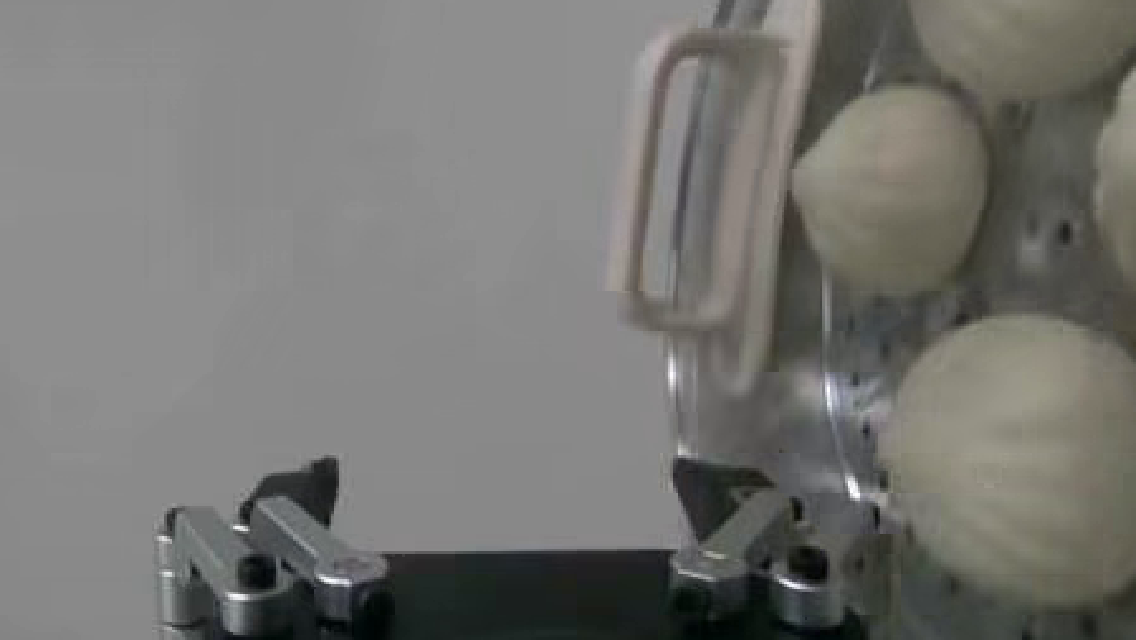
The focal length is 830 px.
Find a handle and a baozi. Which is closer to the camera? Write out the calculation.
Handle: at (697, 185), depth ≈ 37.1 cm
Baozi: at (1025, 459), depth ≈ 20.5 cm
Comparison: 20.5 < 37.1
Closer to the camera: baozi
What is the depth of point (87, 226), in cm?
55.4
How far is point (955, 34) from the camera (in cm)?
24.8
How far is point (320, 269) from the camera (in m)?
0.559
